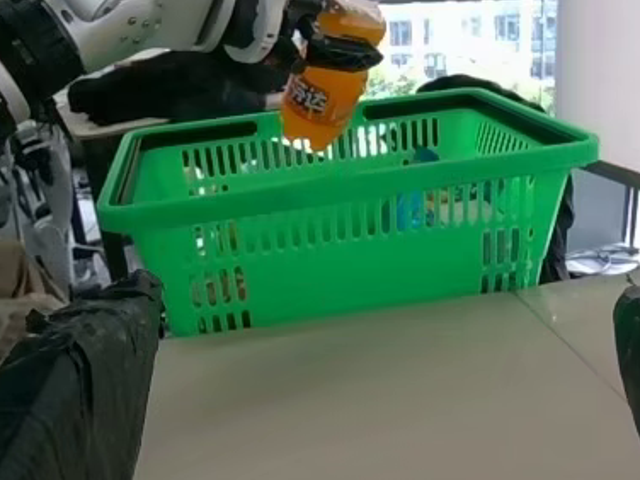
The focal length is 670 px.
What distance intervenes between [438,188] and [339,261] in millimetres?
96

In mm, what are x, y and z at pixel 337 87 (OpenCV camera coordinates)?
(13, -111, 491)

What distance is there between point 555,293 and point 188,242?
30.6 centimetres

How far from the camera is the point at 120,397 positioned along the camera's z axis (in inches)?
3.17

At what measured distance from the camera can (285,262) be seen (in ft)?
1.736

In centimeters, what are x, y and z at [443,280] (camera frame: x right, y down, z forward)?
(10.3, 3.4, 56.1)

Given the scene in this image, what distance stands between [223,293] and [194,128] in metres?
0.291

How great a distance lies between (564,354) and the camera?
0.474 metres

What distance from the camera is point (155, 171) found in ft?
2.488

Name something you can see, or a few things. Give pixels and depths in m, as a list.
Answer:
- green basket (342, 211): 0.515 m
- orange drink bottle (322, 102): 0.502 m

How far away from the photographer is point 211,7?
0.398 meters

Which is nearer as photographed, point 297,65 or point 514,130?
point 297,65

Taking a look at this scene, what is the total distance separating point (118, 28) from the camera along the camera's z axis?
354 mm

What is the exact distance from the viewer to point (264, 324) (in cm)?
55.1

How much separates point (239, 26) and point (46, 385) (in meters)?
0.377

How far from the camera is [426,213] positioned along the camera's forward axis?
53.0 centimetres

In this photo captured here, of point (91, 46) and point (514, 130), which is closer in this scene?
point (91, 46)

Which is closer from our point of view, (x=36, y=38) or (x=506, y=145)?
(x=36, y=38)
